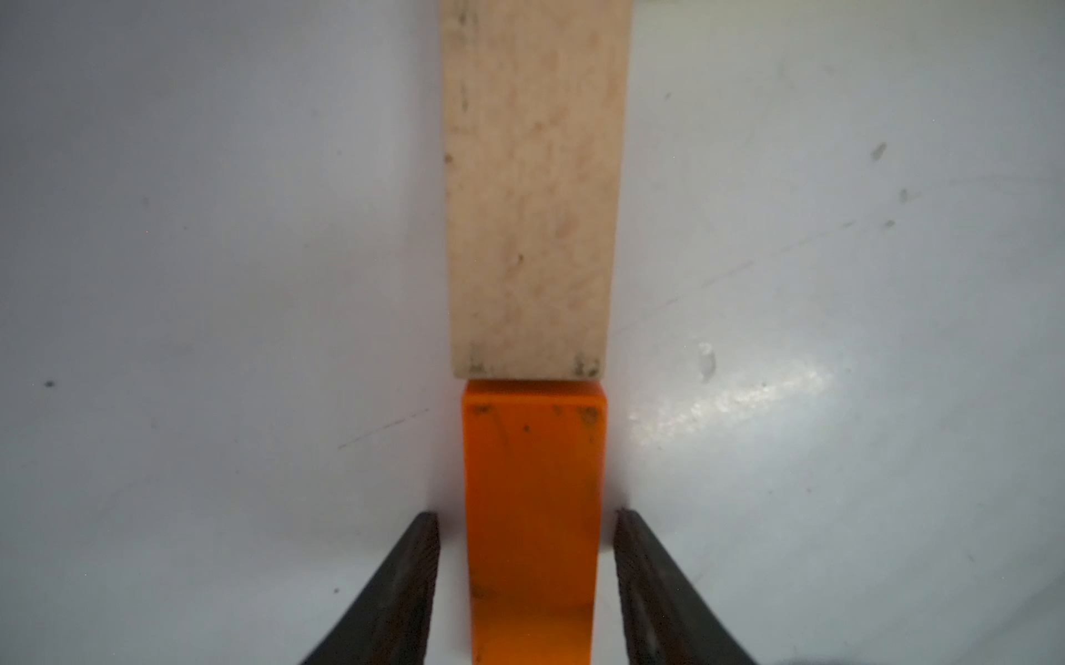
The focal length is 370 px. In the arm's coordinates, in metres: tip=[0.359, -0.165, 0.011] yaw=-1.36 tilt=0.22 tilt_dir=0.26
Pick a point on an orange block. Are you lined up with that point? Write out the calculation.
Orange block: pixel (532, 506)
Spot straight below the gripper: (527, 535)
Gap right in the picture ≈ 0.001 m
Gap up in the picture ≈ 0.020 m
Picture right, in the arm's axes = (cos(yaw), sin(yaw)) = (cos(-1.36), sin(-1.36)) = (0.209, -0.978)
Picture up, in the arm's axes = (-sin(yaw), cos(yaw)) = (0.978, 0.209)
Move = gap right * picture right + gap up * picture up = 0.001 * (0.209, -0.978) + 0.020 * (0.978, 0.209) = (0.020, 0.003) m
Target = tip + move = (0.359, -0.165) + (0.020, 0.003) = (0.379, -0.162) m
Length of the move = sqrt(0.020^2 + 0.003^2) = 0.02022 m
Lined up (within 0.02 m)? 0.02022 >= 0.02, so no
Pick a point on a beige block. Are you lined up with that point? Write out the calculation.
Beige block: pixel (530, 190)
Spot straight below the gripper: (527, 535)
Gap right in the picture ≈ 0.000 m
Gap up in the picture ≈ 0.078 m
Picture right, in the arm's axes = (cos(yaw), sin(yaw)) = (cos(-1.36), sin(-1.36)) = (0.209, -0.978)
Picture up, in the arm's axes = (-sin(yaw), cos(yaw)) = (0.978, 0.209)
Move = gap right * picture right + gap up * picture up = 0.000 * (0.209, -0.978) + 0.078 * (0.978, 0.209) = (0.076, 0.016) m
Target = tip + move = (0.359, -0.165) + (0.076, 0.016) = (0.435, -0.149) m
Length of the move = sqrt(0.076^2 + 0.016^2) = 0.078 m
Lined up (within 0.02 m)? 0.078 >= 0.02, so no
